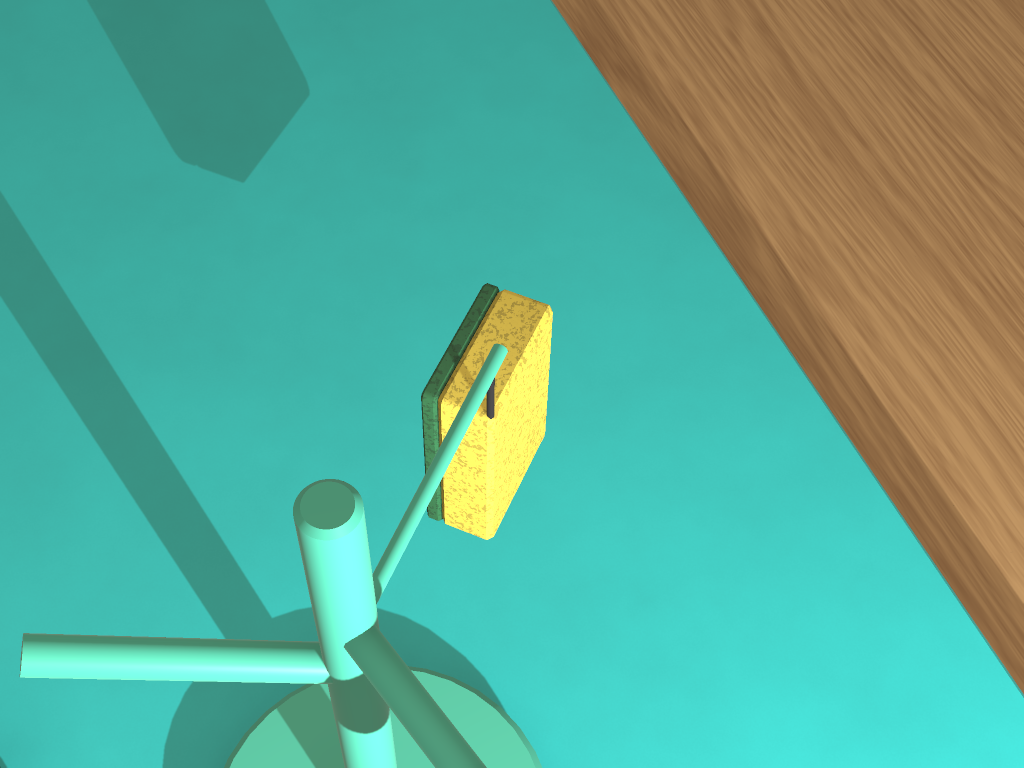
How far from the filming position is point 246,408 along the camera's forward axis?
719 millimetres

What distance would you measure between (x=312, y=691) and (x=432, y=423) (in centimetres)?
14.4

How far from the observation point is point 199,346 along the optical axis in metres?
0.74

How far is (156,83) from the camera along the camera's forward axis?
0.83 m

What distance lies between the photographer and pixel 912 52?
172.6cm

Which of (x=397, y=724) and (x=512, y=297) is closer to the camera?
(x=512, y=297)

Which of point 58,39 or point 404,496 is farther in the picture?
point 58,39

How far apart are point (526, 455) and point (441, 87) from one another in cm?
29.9

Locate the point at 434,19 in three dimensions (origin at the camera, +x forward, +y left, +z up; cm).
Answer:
(86.6, 4.3, 20.3)

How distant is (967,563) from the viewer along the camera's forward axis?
1367mm

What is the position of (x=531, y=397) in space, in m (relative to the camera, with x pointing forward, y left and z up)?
(0.578, -0.007, -0.005)

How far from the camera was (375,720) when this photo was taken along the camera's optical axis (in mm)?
494

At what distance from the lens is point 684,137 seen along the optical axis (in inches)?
64.90

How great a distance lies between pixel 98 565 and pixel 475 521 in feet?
0.61

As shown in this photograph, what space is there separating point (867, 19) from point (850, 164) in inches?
8.82

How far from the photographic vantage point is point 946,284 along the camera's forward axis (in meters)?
1.54

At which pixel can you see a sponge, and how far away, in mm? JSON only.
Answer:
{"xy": [516, 412], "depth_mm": 562}

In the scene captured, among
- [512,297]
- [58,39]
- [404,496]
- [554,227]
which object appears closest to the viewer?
[512,297]
